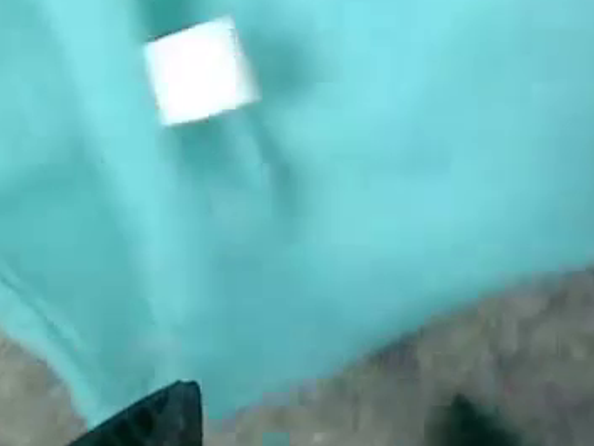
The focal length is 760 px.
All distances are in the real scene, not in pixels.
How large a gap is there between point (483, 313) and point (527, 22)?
0.245 feet

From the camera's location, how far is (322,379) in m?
0.206

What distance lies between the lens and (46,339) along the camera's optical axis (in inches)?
7.26

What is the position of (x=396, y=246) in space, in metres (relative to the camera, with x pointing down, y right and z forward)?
(0.006, 0.025, 0.195)

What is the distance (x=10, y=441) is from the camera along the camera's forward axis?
194mm

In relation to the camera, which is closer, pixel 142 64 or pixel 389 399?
pixel 142 64

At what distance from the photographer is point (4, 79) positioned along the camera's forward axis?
160 millimetres

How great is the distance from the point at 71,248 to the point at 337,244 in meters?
0.065

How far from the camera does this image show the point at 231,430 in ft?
0.677

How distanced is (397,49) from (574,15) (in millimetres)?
41

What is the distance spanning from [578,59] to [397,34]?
0.145 ft

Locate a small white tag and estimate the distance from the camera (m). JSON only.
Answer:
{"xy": [199, 73], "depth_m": 0.169}

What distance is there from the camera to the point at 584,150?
0.642 feet

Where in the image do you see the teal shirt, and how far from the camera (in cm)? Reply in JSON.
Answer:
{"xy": [254, 189], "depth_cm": 18.2}

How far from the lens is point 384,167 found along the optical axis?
187 millimetres

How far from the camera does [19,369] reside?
0.612ft

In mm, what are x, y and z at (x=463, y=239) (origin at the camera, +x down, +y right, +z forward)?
(4, 42, 197)
